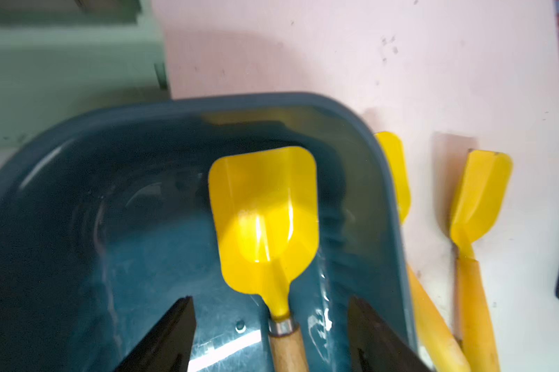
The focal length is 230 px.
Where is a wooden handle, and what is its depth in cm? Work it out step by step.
Pixel: (292, 371)
Edges: (274, 366), (306, 359)
Span in pixels = √((306 - 274)² + (366 - 359)²) = 33 px
Actual span ≈ 2.0 cm
Depth = focal length · actual span / span in pixels = 230 · 2.0 / 33 = 13.9 cm
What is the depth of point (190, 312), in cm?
9.3
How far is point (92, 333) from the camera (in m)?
0.120
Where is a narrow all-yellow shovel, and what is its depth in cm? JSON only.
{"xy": [264, 184], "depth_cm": 14.3}
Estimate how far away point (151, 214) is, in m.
0.138
